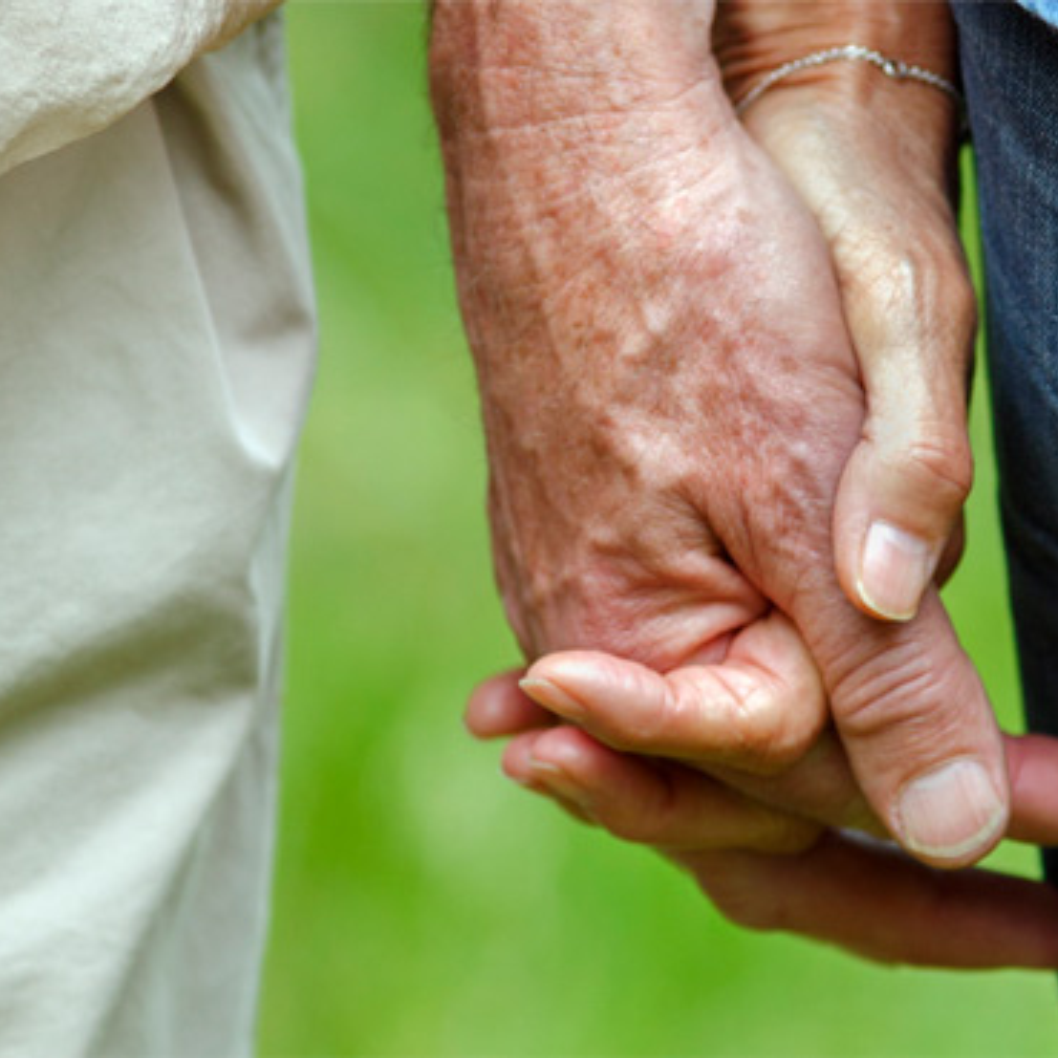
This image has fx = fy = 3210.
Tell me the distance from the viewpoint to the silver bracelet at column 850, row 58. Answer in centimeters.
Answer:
54
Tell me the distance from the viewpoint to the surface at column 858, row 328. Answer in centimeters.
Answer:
51
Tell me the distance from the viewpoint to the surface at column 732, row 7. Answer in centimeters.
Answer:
55
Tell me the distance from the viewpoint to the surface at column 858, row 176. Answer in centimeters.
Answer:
52
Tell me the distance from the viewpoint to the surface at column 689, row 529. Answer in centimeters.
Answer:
51
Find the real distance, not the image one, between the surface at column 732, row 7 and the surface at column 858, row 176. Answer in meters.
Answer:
0.05
